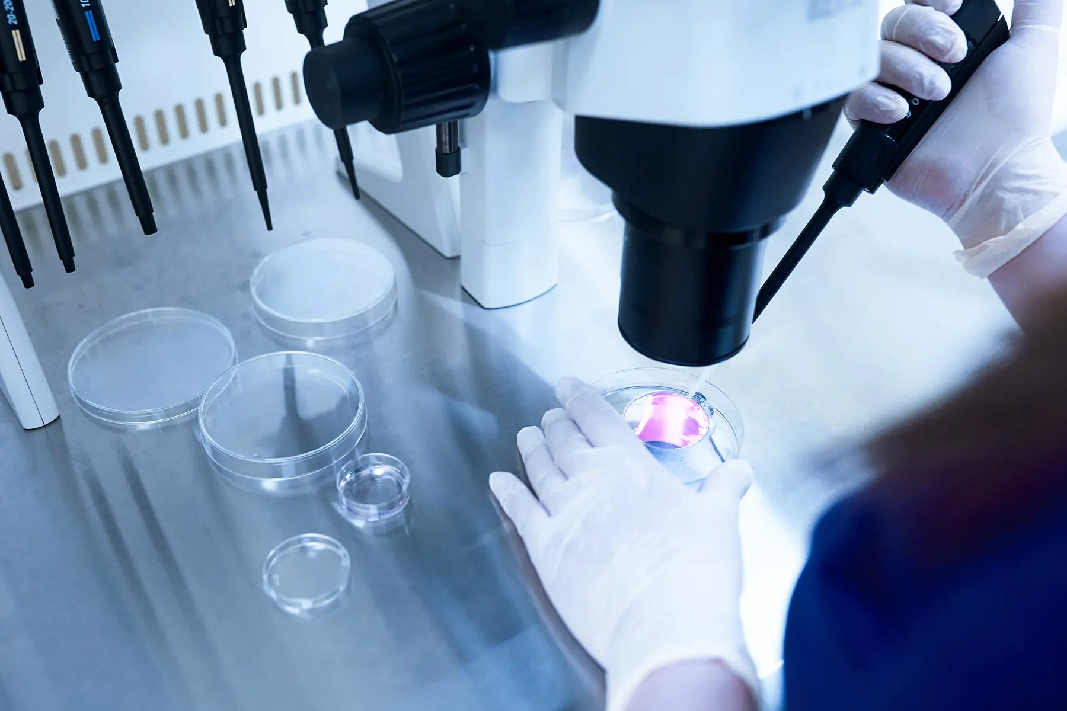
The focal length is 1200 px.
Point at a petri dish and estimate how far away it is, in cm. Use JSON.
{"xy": [283, 421], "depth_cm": 64.3}
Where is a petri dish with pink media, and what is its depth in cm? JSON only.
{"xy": [677, 419], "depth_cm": 64.5}
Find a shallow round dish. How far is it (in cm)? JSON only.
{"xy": [149, 365], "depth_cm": 67.2}
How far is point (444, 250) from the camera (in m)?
0.742
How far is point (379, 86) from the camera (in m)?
0.477
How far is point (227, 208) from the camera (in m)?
0.776
